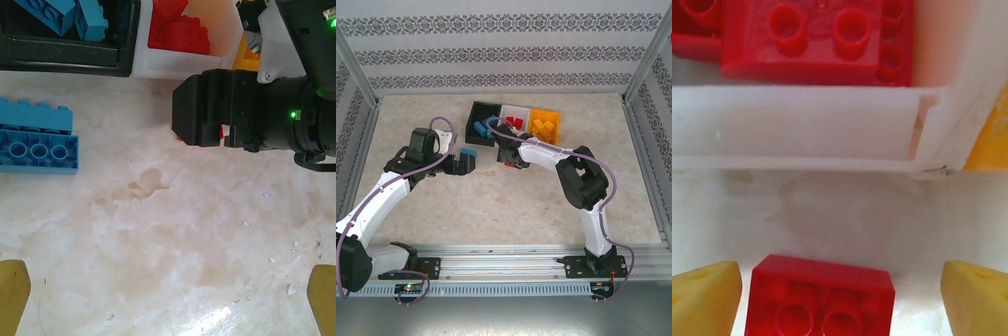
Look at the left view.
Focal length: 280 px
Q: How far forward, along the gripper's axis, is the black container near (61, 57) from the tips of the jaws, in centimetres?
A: About 19.7 cm along the axis.
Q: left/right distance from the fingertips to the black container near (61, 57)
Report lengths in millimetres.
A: Should be 96 mm to the left.
